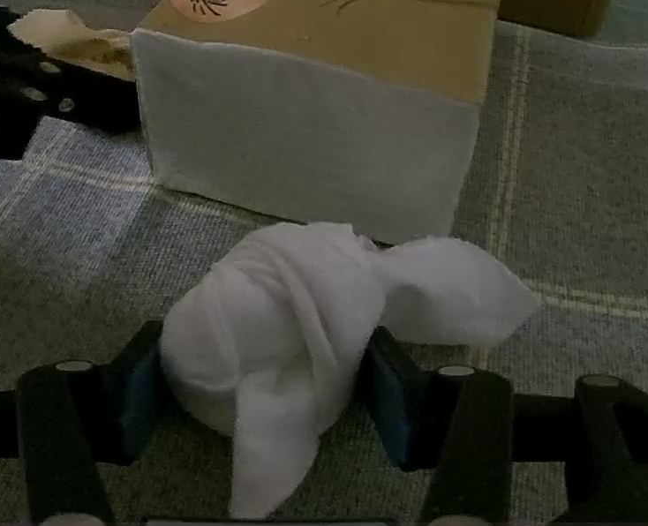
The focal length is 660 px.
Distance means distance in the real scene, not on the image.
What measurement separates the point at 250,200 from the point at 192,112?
1.34 inches

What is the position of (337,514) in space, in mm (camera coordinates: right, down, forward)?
(4, 59, 146)

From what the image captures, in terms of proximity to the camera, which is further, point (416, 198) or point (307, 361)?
point (416, 198)

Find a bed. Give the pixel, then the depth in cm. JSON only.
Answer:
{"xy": [644, 149], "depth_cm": 22.6}

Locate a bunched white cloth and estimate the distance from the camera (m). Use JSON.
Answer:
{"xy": [291, 332], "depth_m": 0.128}

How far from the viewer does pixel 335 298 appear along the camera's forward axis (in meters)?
0.129

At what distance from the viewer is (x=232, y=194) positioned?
19.7 cm

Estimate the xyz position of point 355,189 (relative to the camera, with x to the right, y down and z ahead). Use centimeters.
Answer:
(0.8, -2.0, 17.6)

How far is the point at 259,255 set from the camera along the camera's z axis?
0.436 ft

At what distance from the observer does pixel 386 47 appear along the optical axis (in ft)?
0.524

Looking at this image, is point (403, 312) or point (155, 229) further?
point (155, 229)

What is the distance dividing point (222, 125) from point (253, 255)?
0.058 metres

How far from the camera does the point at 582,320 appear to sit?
0.597ft

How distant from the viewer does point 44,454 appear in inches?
2.80

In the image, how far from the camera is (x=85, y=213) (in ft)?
0.654

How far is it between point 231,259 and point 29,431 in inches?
2.58

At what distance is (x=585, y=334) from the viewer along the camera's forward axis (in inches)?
7.04

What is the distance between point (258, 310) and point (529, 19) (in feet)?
0.728

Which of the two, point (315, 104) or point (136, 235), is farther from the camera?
point (136, 235)
